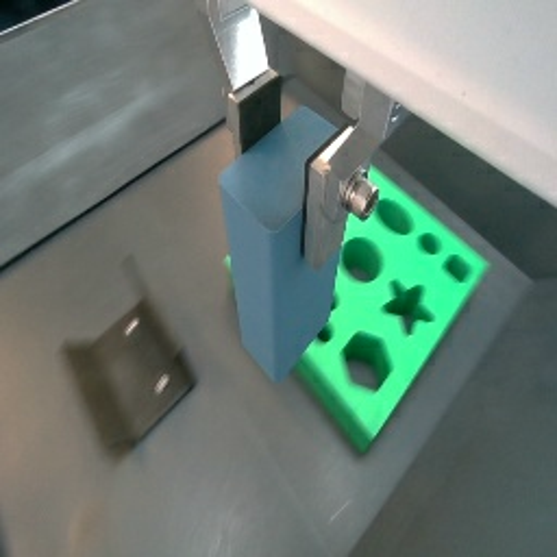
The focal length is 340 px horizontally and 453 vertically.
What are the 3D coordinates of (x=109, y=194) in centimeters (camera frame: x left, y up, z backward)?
(26.0, 10.1, -54.0)

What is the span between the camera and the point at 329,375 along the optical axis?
357 mm

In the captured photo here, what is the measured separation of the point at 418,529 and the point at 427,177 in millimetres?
383

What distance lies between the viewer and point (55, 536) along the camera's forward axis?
0.343 m

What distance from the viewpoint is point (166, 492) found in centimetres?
35.9

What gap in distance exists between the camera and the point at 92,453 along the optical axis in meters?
0.377

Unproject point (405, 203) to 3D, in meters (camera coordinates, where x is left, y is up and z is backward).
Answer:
(-0.181, 0.076, -0.458)

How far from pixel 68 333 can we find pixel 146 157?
0.243m

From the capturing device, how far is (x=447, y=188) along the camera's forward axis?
510 mm

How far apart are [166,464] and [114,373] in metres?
0.109

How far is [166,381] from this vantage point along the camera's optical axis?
40.3 centimetres

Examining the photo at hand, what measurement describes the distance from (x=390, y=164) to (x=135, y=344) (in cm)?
44.2

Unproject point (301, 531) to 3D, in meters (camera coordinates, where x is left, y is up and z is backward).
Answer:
(-0.029, -0.192, -0.340)

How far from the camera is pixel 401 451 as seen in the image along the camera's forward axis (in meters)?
0.371

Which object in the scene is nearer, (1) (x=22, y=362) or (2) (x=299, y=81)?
(1) (x=22, y=362)

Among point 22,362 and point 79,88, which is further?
point 79,88

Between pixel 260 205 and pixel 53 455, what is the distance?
0.387 metres

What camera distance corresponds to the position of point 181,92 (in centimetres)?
57.7

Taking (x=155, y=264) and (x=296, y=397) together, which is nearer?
(x=296, y=397)

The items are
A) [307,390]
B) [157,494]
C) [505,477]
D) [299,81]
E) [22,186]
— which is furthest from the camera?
[299,81]

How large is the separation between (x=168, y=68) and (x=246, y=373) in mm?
407

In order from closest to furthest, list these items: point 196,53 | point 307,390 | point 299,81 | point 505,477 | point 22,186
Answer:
point 505,477
point 307,390
point 22,186
point 196,53
point 299,81

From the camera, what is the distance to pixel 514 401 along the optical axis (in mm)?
340
